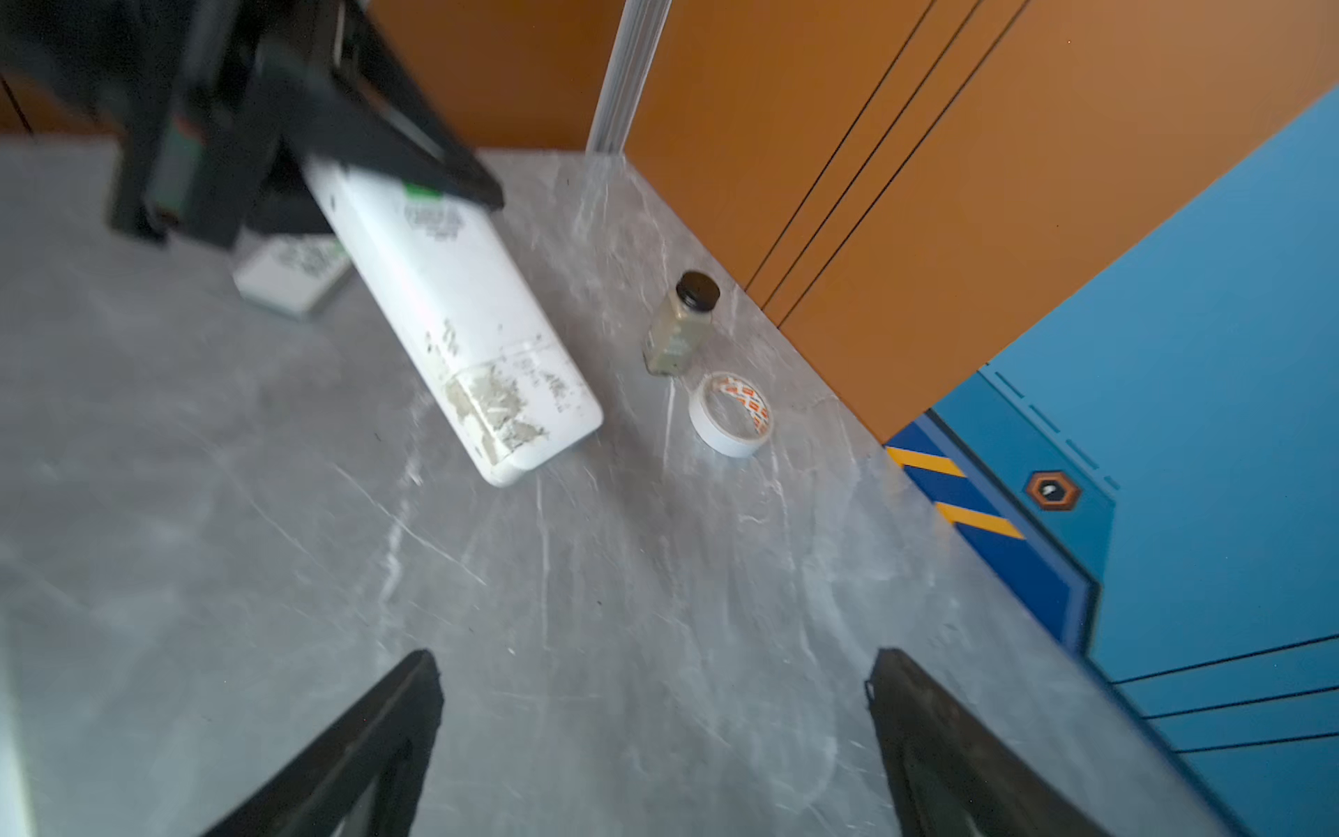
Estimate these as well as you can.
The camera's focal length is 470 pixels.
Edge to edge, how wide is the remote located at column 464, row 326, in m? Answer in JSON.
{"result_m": 0.050}

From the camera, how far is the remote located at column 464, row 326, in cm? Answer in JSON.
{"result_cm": 15.0}

